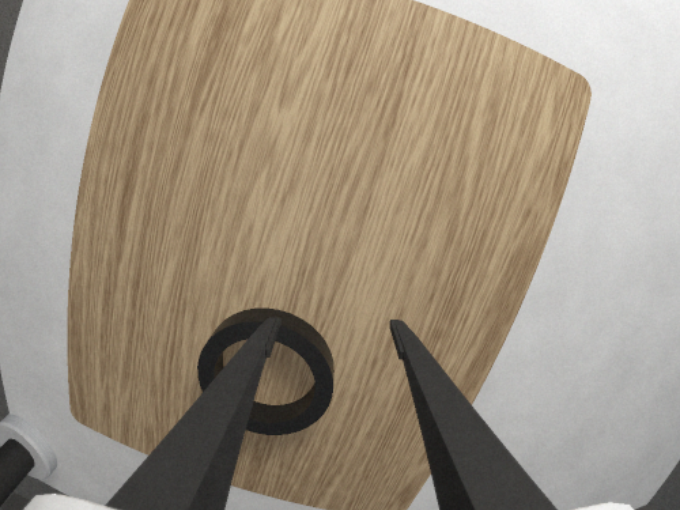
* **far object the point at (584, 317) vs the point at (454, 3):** the point at (584, 317)
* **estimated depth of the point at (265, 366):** 0.30 m
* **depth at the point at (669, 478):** 1.18 m
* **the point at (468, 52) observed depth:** 0.24 m
